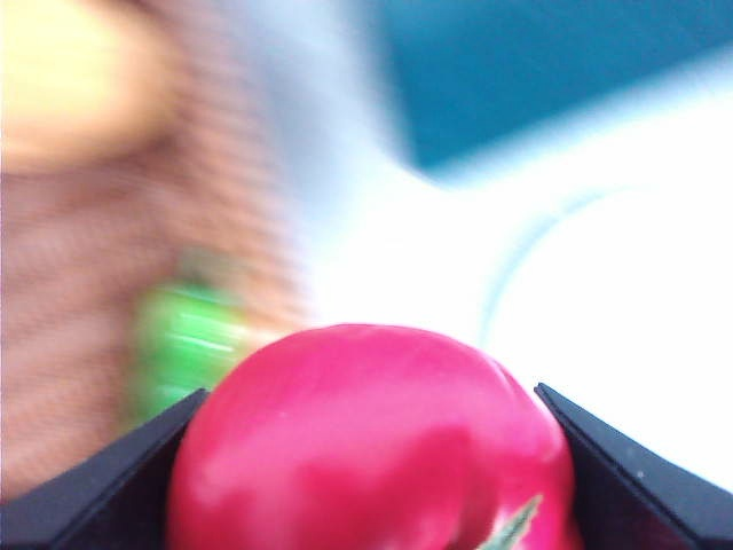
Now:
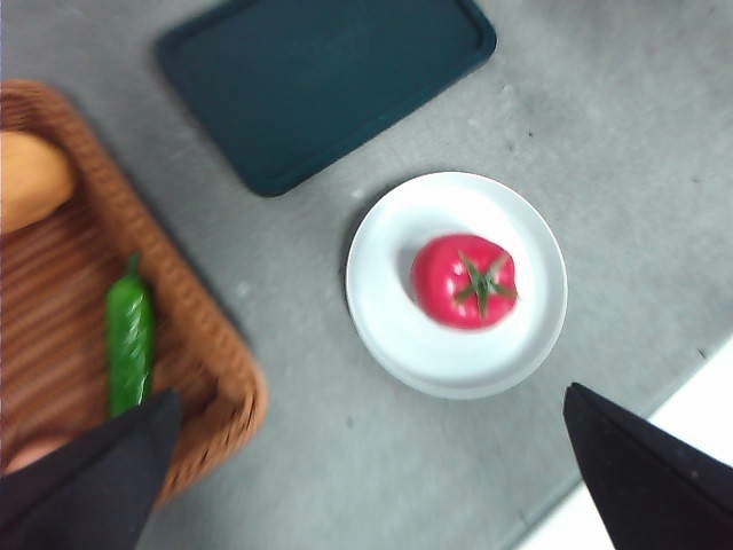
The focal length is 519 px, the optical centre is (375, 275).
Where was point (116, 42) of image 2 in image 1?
out of view
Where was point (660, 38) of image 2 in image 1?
out of view
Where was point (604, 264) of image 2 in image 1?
out of view
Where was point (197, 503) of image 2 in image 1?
out of view
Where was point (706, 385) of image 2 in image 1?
out of view
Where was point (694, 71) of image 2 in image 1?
out of view
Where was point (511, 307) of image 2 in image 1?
out of view
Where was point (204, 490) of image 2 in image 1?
out of view
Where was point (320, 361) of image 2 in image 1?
hidden
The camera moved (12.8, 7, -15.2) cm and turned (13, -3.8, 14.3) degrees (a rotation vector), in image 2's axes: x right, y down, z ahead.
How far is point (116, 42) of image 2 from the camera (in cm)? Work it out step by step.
Same point in image 1: out of view, so can't triangulate
Depth ≈ 43.3 cm
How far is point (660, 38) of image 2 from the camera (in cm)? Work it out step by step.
Same point in image 1: out of view, so can't triangulate
Depth ≈ 51.2 cm
